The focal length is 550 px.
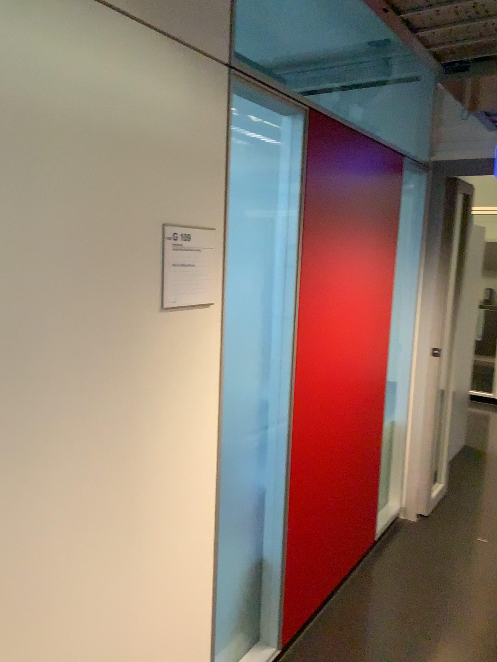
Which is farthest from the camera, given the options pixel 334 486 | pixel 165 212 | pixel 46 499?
pixel 334 486

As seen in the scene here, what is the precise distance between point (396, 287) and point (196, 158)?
1.91 m

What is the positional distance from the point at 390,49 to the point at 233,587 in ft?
9.58

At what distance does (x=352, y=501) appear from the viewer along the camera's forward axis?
274 cm

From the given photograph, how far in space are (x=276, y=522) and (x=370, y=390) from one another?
89 centimetres

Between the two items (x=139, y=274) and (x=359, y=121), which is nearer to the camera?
(x=139, y=274)

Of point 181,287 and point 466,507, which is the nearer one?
point 181,287

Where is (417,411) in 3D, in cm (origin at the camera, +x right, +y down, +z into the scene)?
(102, 53, 332)

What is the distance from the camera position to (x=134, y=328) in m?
1.32

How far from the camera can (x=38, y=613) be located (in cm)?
116

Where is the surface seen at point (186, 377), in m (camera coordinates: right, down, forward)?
(-0.17, 0.15, 1.50)

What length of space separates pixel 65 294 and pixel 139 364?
29 cm

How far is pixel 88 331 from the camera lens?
1198 millimetres

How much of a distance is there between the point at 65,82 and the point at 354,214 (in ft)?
4.99

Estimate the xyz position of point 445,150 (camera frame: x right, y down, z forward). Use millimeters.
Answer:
(1111, -977, 3096)

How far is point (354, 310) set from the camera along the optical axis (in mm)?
2471

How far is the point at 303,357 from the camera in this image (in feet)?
6.78

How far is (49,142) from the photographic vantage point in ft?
3.50

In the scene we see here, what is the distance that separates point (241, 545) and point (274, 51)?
3000 mm

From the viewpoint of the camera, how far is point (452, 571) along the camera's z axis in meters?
2.91

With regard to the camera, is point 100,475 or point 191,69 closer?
point 100,475

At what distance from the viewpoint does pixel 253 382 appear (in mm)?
2053

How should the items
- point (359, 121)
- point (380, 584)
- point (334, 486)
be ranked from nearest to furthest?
point (334, 486), point (380, 584), point (359, 121)
